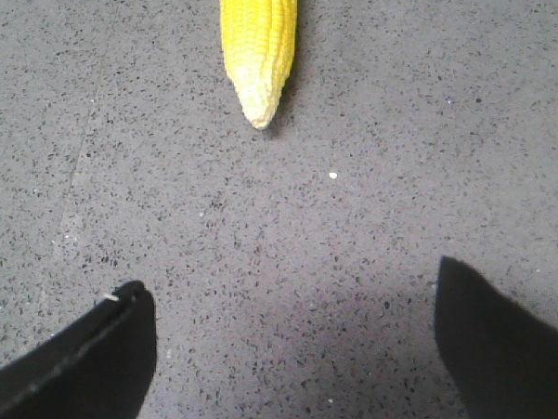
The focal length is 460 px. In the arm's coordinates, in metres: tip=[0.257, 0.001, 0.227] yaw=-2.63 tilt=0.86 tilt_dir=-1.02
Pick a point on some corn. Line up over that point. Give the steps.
Corn: pixel (258, 1)
Spot straight below the gripper: (311, 368)
Offset right in the picture ≈ -0.023 m
Offset up in the picture ≈ 0.190 m
Picture right, in the arm's axes = (cos(yaw), sin(yaw)) = (cos(-2.63), sin(-2.63)) = (-0.872, -0.490)
Picture up, in the arm's axes = (-sin(yaw), cos(yaw)) = (0.490, -0.872)
Move = offset right · picture right + offset up · picture up = -0.023 · (-0.872, -0.490) + 0.190 · (0.490, -0.872) = (0.113, -0.154) m
New position = tip + move = (0.257, 0.001) + (0.113, -0.154) = (0.370, -0.153) m
Length of the move = √(0.113² + (-0.154)²) = 0.191 m
Lined up before moving (within 0.02 m)? 0.191 ≥ 0.02, so no
